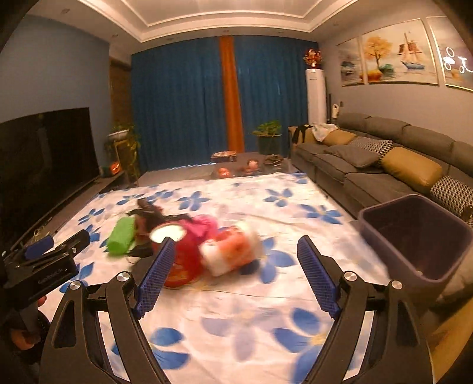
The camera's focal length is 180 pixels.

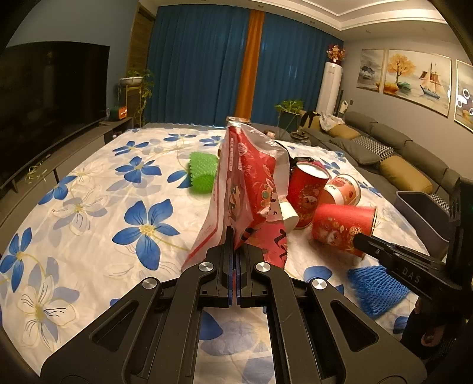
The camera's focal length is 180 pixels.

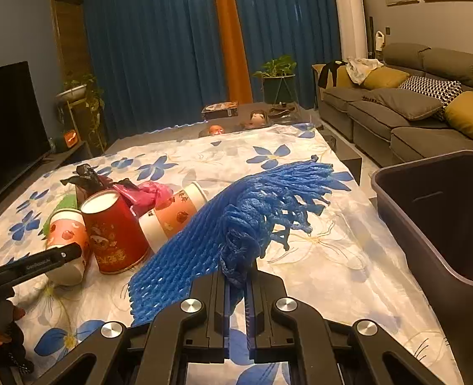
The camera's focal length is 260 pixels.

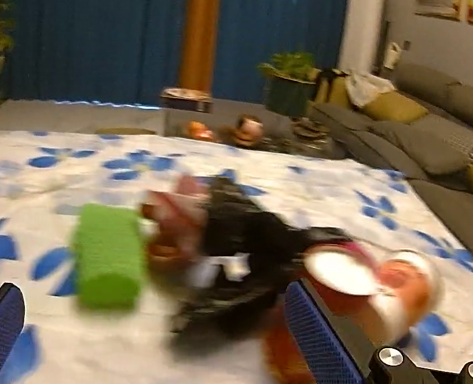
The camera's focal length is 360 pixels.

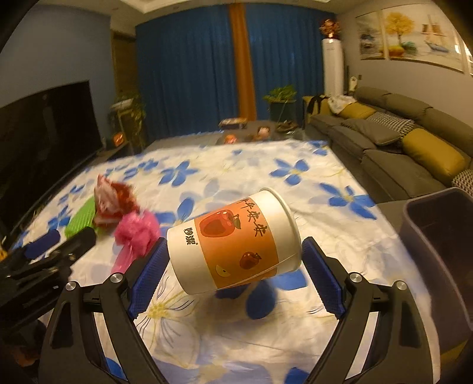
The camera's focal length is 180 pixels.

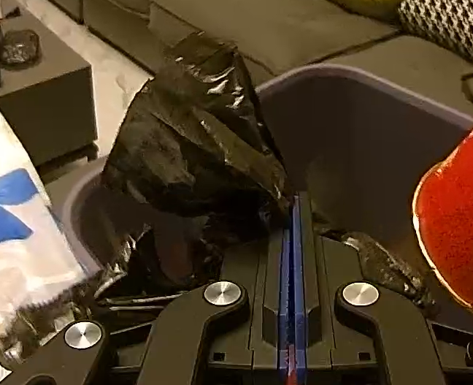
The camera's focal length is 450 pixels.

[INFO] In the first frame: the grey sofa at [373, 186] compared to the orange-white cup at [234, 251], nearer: The orange-white cup.
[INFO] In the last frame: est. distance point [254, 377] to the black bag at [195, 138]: 0.063 m.
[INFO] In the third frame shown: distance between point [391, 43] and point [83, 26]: 3.746 m.
